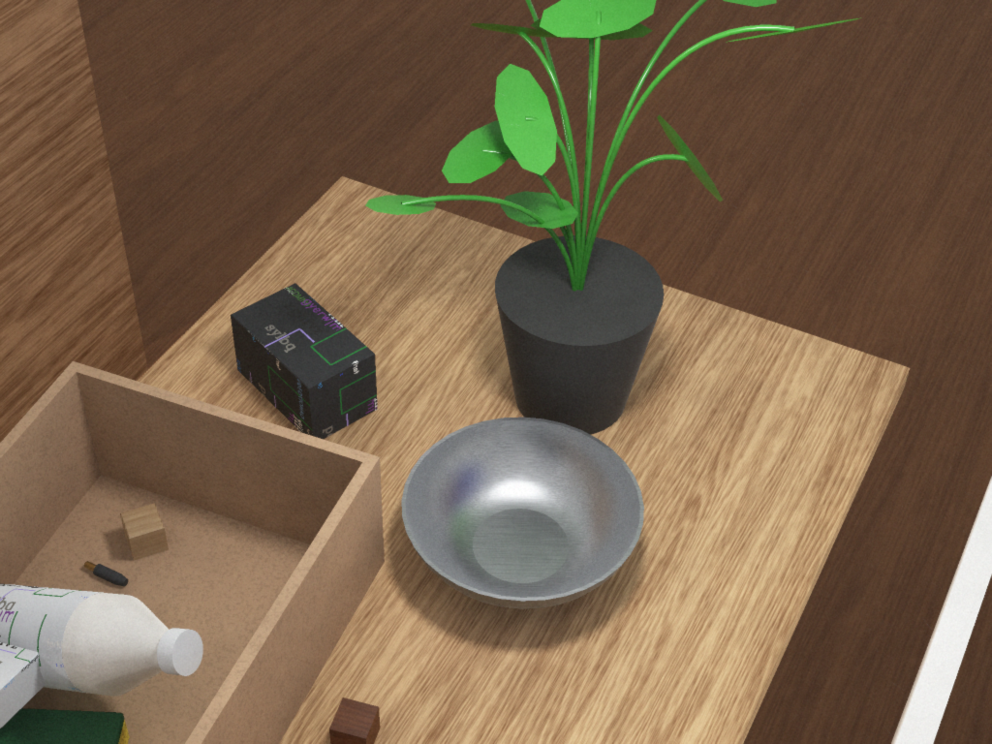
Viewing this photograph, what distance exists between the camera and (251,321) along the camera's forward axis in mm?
1266

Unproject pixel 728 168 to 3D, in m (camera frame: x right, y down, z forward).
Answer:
(0.491, -0.431, 3.154)

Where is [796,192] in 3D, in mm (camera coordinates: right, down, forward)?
(625, -373, 3098)

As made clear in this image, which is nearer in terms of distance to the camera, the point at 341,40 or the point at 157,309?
the point at 157,309

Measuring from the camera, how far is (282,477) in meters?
1.129

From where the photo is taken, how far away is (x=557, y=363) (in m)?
1.192

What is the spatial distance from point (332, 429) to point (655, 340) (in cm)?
31.0

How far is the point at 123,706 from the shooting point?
1.063m

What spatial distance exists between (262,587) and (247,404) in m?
0.204

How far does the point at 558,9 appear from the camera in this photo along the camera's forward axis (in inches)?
42.48

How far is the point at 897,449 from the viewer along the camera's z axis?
2572 millimetres

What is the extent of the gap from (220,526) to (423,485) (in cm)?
16.6

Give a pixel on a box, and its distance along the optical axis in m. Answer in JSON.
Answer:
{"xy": [305, 361], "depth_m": 1.232}

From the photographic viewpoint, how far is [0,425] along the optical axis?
1.695 m

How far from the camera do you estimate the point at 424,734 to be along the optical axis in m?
1.056

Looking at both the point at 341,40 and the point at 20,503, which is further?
the point at 341,40

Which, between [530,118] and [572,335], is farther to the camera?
[572,335]

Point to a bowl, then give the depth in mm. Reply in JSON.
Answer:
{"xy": [522, 511], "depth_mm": 1202}

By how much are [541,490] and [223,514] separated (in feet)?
0.840
